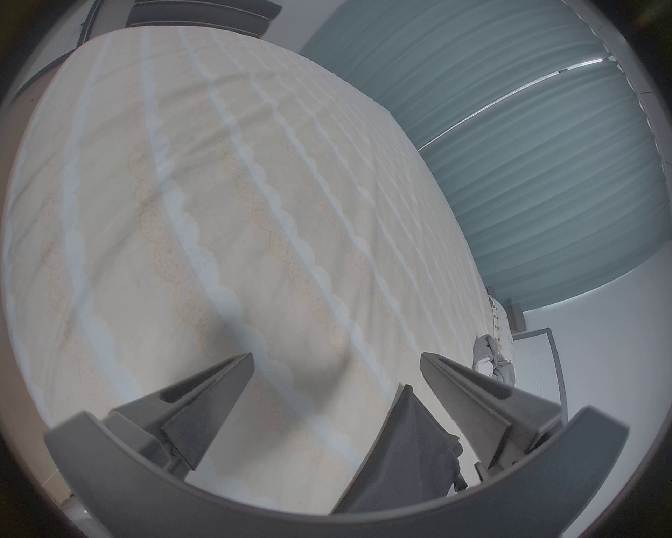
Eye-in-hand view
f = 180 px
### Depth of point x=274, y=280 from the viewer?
12.9 cm

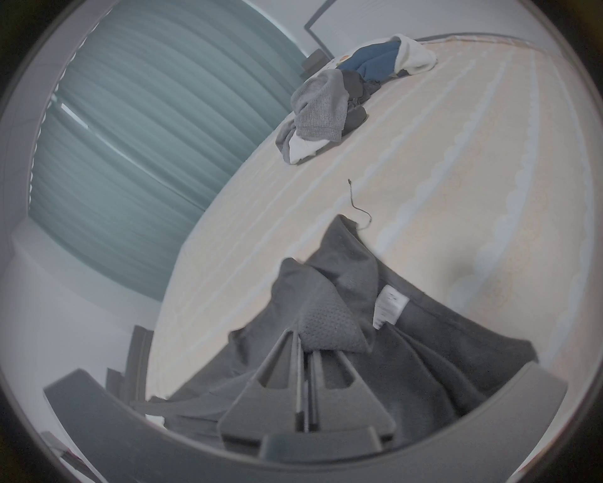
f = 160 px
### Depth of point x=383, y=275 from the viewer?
11.5 cm

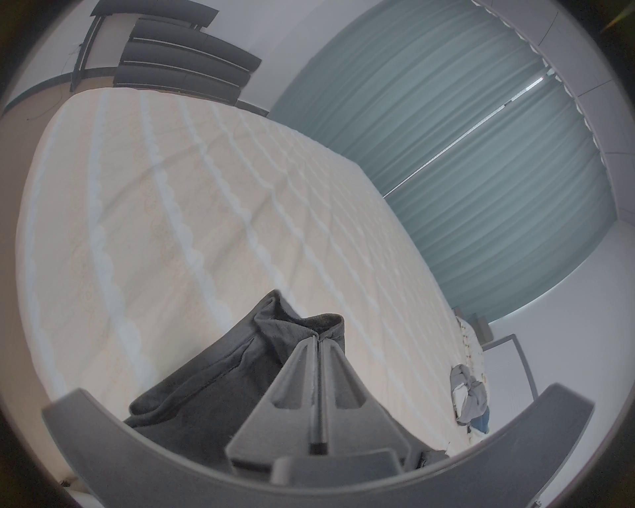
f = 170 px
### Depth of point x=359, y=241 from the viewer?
40.8 cm

